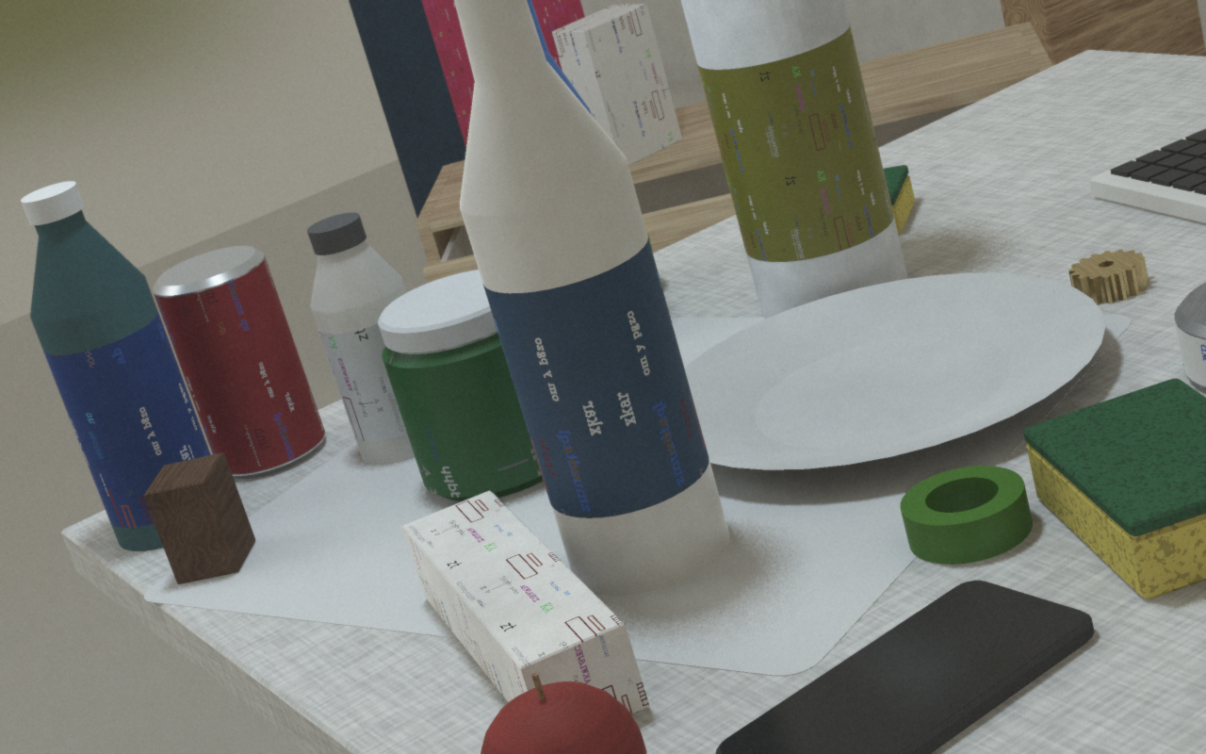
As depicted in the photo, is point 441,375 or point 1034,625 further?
point 441,375

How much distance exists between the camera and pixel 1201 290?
100.6cm

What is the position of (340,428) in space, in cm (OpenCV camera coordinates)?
(-15.6, 3.1, 125.4)

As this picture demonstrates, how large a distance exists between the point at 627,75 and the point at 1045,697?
5.930ft

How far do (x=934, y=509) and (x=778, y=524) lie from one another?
83 millimetres

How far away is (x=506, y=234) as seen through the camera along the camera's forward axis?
35.11 inches

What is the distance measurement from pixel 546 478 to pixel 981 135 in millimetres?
614

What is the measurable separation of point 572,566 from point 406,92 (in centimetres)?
327.1

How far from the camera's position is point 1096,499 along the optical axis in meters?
0.844

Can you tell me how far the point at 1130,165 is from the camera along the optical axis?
125.7 cm

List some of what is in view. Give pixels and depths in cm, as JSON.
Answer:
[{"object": "bottle", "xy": [356, 333], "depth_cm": 114.9}, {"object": "block", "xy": [200, 518], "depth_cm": 108.3}]

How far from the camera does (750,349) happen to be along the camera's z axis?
1.153m

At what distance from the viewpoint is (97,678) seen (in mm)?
3280

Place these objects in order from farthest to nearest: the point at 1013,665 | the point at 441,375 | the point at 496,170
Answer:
the point at 441,375 > the point at 496,170 > the point at 1013,665

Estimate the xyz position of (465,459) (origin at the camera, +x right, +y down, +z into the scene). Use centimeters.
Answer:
(-7.0, 4.2, 107.9)

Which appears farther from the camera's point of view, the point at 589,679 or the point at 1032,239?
the point at 1032,239

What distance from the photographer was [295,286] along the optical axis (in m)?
5.017

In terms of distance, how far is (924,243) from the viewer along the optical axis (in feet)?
4.194
